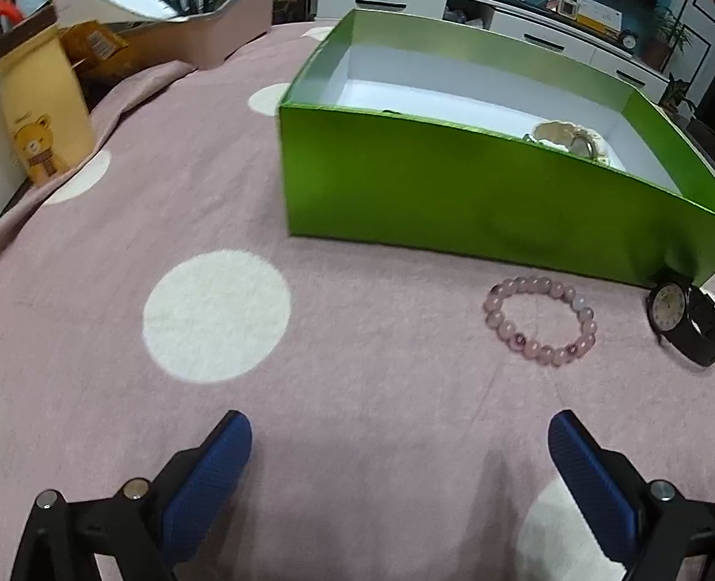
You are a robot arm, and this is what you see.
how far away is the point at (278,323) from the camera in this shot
About 6.1 in from the camera.
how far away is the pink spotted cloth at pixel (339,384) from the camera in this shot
About 5.6 in from the camera.
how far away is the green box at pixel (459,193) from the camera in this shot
About 5.9 in from the camera.
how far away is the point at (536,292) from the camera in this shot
About 6.9 in from the camera.
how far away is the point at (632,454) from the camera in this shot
About 4.9 in from the camera.
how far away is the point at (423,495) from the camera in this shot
About 4.6 in from the camera.
